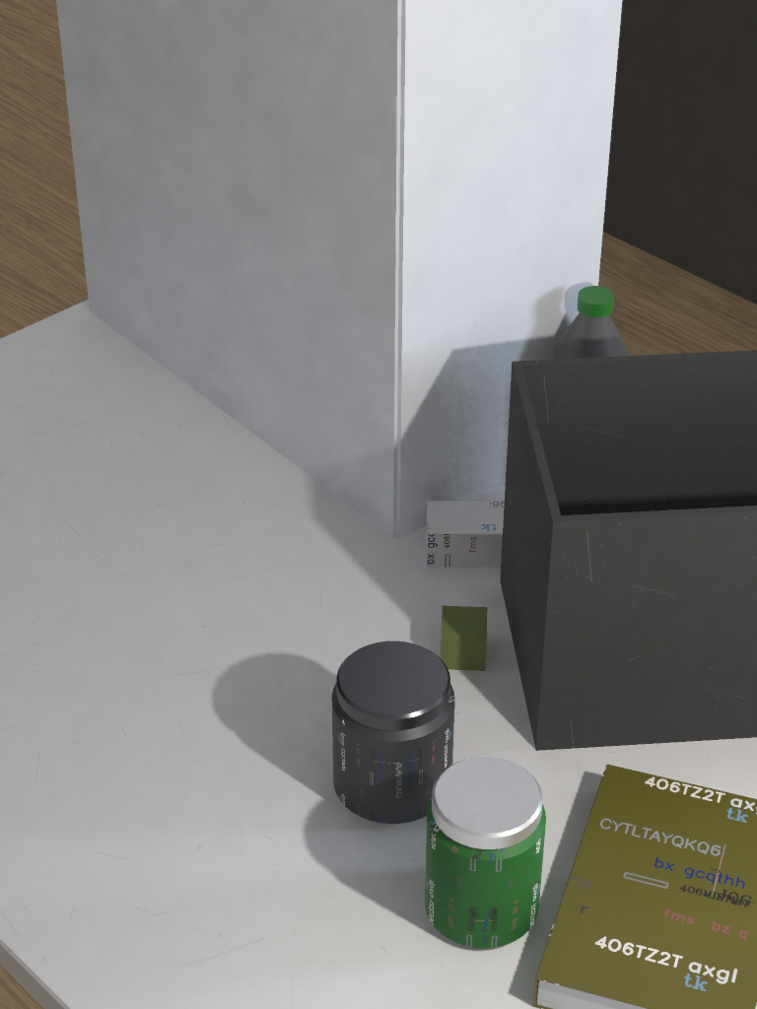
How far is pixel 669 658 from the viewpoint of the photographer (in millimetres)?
1386

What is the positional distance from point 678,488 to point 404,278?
0.928 ft

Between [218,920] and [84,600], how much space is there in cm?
36.3

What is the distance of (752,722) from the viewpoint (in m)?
1.43

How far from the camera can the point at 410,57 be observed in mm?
1366

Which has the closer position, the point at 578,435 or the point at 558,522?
the point at 558,522

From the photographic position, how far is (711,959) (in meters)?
1.24

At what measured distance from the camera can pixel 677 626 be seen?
136.7cm

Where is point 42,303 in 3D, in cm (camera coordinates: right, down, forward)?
(-65.6, -39.2, 370.7)

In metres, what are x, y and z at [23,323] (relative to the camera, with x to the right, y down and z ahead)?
(-0.684, -0.348, 3.650)

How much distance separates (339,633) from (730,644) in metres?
0.33

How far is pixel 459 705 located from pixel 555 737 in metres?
0.09

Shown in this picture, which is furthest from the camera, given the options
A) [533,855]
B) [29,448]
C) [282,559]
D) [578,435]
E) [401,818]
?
[29,448]

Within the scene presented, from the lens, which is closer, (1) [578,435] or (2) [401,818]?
(2) [401,818]

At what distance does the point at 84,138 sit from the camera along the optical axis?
1.79m

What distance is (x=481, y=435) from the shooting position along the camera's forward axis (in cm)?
163.8

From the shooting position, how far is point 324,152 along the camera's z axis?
148.3cm

